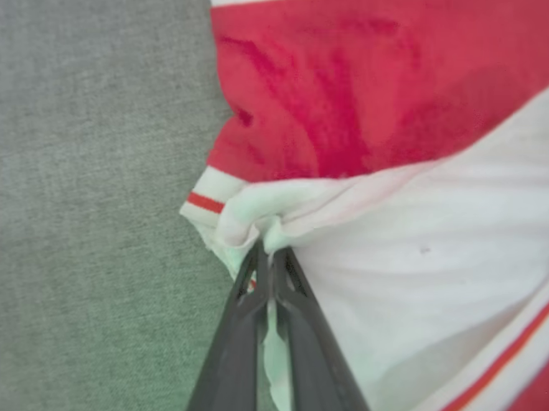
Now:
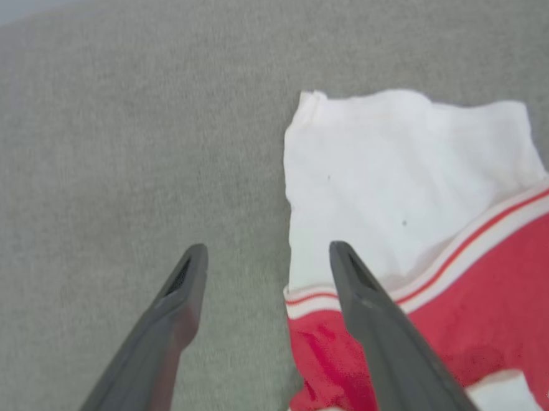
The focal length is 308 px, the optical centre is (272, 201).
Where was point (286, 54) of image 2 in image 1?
out of view
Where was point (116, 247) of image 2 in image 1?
[17, 175]
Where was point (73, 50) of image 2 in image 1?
out of view
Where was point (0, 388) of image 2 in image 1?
out of view
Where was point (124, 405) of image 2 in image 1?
on the gripper
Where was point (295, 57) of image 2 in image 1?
out of view
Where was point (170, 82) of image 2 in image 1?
out of view
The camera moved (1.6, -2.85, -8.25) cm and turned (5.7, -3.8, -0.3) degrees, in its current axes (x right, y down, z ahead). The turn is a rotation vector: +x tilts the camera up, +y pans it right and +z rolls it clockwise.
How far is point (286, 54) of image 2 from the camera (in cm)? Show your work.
Match in image 1: out of view, so can't triangulate
Depth by eye ≈ 20.8 cm
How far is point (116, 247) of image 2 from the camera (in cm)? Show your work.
Match in image 1: (17, 175)
Lens distortion: too large to triangulate
Depth by eye ≈ 19.5 cm
